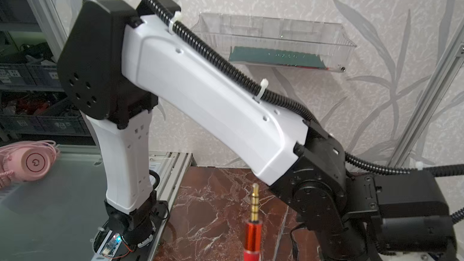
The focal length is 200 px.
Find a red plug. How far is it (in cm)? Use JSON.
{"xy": [253, 224], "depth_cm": 8.7}
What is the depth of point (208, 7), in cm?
49.7
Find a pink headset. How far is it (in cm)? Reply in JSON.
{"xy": [13, 162], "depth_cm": 55.5}
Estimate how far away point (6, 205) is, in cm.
54.9
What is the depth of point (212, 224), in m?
0.523
